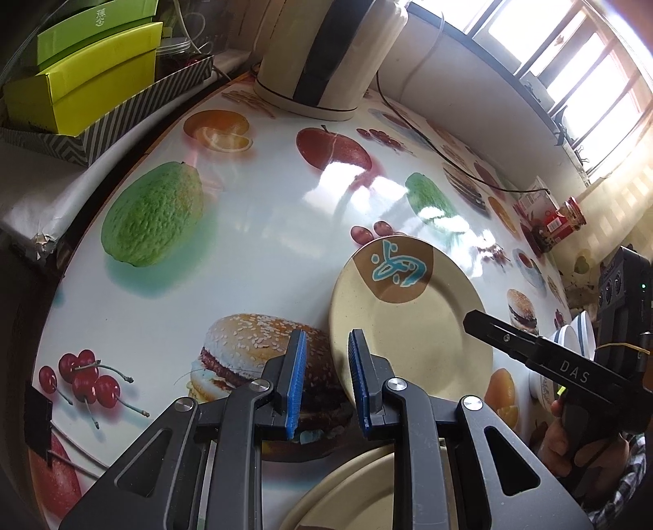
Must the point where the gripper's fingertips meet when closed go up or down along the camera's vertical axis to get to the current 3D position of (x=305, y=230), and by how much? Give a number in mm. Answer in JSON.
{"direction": "up", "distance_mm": 66}

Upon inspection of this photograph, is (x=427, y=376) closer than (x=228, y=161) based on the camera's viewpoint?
Yes

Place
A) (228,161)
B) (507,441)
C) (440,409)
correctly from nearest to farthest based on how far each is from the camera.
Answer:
(507,441)
(440,409)
(228,161)

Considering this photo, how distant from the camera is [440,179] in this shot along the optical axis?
0.984 feet

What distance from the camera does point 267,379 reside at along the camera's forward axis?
0.265 ft

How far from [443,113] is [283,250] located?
0.503 m

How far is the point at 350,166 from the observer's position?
0.229 meters

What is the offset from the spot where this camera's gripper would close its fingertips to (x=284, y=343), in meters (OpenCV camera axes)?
(-0.023, 0.005, 0.006)

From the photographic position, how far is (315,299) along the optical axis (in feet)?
0.511

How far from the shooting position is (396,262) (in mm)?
172

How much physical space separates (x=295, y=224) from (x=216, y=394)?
122 millimetres

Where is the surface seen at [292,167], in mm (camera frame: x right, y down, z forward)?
(-28, -91, 200)

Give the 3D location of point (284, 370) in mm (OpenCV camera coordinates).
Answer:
(-15, 36, 86)

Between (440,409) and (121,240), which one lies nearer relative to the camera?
(440,409)

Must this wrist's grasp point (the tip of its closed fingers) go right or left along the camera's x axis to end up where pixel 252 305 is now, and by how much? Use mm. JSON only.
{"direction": "left", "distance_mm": 42}

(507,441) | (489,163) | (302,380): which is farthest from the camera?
(489,163)

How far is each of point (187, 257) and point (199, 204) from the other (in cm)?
4.3

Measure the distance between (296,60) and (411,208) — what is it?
202 mm

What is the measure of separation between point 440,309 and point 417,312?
0.024 m

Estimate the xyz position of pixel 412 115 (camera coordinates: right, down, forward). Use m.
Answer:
(0.171, -0.310, 0.399)

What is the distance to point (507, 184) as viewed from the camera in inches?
18.68

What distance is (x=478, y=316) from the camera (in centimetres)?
15.5

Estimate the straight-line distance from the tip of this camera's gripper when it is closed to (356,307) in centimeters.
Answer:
2.9

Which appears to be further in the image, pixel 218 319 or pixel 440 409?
pixel 218 319

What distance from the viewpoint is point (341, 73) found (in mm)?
204

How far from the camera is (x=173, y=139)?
168 mm

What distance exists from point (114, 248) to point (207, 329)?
0.084 m
